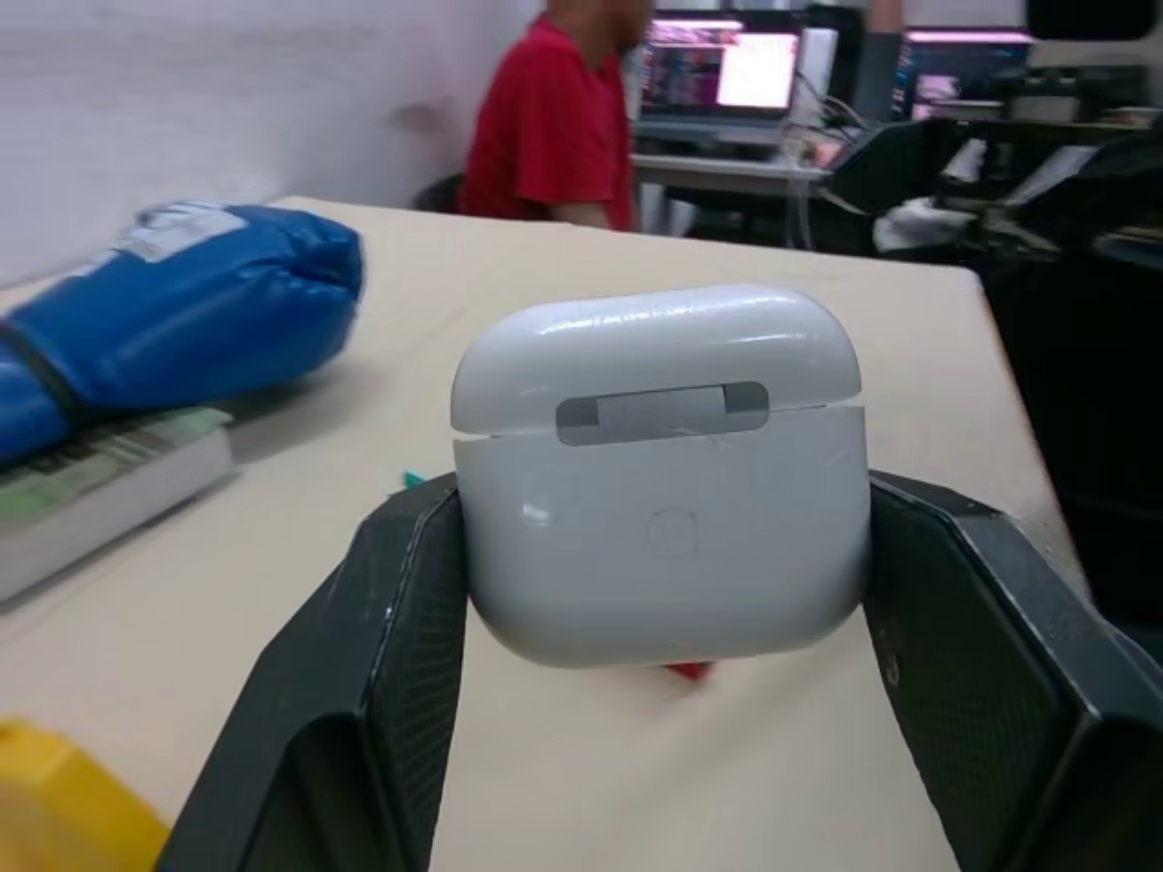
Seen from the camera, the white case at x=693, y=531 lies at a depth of 86 millimeters.
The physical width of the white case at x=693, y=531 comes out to 50 millimeters.
